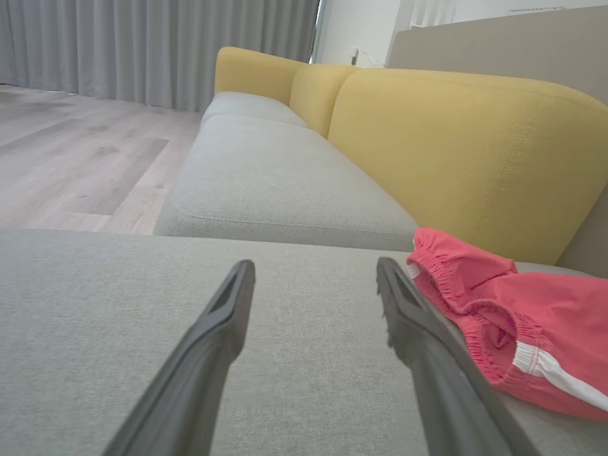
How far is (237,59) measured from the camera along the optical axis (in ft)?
8.32

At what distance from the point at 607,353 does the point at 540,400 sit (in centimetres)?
8.1

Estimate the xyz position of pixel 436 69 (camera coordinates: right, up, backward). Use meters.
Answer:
(0.555, 0.666, -1.298)

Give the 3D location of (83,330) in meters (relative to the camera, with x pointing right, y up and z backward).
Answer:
(-0.173, -0.080, -0.240)

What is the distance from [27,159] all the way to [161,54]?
219.9 cm

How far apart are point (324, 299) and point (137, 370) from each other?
0.580 feet

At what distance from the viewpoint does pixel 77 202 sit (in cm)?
118.7

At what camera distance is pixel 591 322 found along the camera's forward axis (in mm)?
266

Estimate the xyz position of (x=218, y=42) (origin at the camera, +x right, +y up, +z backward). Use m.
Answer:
(-0.868, 1.883, -3.223)

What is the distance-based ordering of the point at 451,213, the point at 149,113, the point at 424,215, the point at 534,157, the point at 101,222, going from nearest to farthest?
the point at 534,157
the point at 451,213
the point at 424,215
the point at 101,222
the point at 149,113

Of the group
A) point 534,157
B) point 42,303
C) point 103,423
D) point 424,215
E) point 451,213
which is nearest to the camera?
point 103,423

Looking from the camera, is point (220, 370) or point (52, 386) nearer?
point (220, 370)

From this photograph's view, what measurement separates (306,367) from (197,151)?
770mm

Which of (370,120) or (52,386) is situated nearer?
(52,386)

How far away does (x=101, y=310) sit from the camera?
10.33 inches

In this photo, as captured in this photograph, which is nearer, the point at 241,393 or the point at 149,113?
the point at 241,393

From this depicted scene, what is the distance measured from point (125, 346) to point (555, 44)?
113.3 centimetres

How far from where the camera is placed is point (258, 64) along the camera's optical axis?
2556 mm

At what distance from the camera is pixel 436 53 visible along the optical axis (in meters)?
1.30

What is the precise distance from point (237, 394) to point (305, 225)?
40.7cm

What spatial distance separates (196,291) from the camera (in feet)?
0.99

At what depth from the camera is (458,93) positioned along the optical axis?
2.400 ft

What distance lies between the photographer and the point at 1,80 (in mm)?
2957
